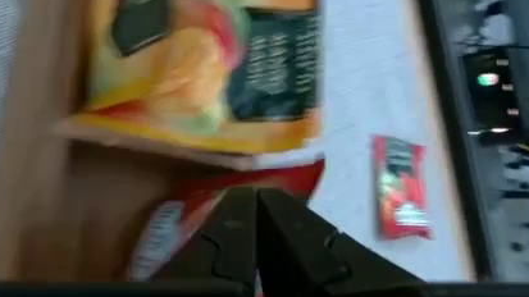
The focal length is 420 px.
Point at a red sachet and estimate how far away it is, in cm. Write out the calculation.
Pixel: (397, 155)
Edges: (396, 138), (405, 236)
Apparent size = sqrt((405 - 396)^2 + (236 - 138)^2) = 98 px
Physical size: about 7.4 cm
Distance from the camera = focal length * physical size / apparent size = 420 * 7.4 / 98 = 31.7 cm
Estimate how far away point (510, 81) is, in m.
2.066
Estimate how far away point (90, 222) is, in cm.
14.7
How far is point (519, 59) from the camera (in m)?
2.091
